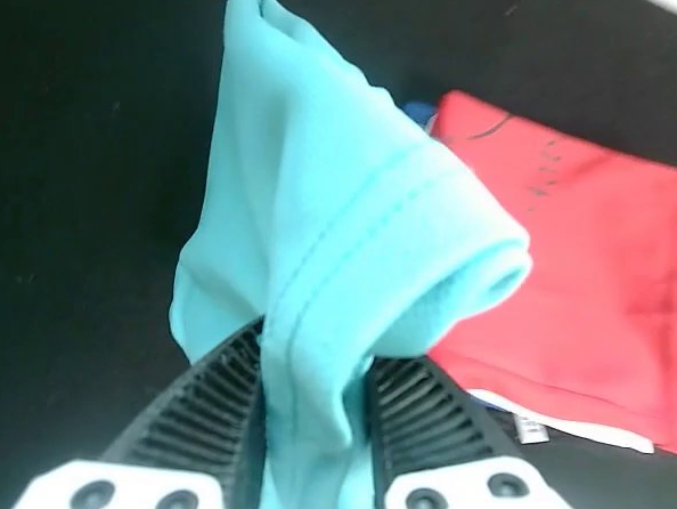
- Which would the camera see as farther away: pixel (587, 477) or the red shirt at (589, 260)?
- Pixel (587, 477)
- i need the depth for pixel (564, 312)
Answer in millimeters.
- 268mm
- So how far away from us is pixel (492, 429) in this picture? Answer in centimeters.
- 9.0cm
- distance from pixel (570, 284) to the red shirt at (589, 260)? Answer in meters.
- 0.018m
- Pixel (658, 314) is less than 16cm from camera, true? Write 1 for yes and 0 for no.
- 0
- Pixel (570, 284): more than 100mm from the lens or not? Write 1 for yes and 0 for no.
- 1
